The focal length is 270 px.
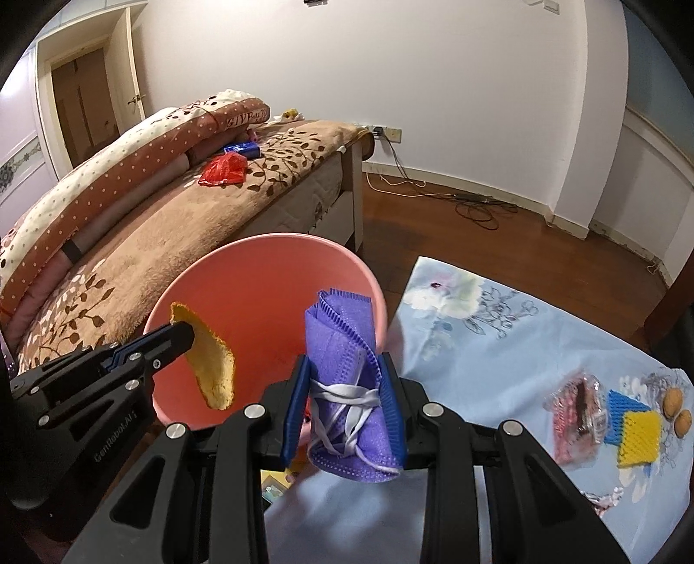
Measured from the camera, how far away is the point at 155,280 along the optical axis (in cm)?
29.4

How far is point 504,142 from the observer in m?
1.119

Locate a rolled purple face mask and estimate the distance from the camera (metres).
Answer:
[343, 343], 0.116 metres

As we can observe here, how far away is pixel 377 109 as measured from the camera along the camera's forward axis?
1.290 metres

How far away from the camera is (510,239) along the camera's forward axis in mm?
1135

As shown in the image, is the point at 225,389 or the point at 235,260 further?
the point at 235,260

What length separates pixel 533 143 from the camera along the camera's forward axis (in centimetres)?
102.8

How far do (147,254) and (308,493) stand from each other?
14.80 inches

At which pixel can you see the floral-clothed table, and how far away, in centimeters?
(499, 330), 22.6 centimeters

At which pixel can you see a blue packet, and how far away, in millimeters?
(243, 149), 493 millimeters

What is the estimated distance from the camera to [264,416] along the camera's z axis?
0.247 ft

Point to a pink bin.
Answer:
[243, 278]

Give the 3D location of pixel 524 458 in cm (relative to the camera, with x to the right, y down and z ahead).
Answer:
(5.1, 4.6, 5.2)

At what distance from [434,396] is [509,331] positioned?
0.345ft

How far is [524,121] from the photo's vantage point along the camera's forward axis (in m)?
0.968

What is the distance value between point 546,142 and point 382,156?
1022mm

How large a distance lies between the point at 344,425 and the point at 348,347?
3.4 cm

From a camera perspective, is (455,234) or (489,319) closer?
(489,319)

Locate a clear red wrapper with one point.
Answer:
(575,417)

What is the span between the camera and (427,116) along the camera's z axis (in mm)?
1211

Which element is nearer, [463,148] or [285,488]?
[285,488]

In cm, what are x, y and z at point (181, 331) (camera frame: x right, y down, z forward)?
(-9.9, 2.2, 13.9)
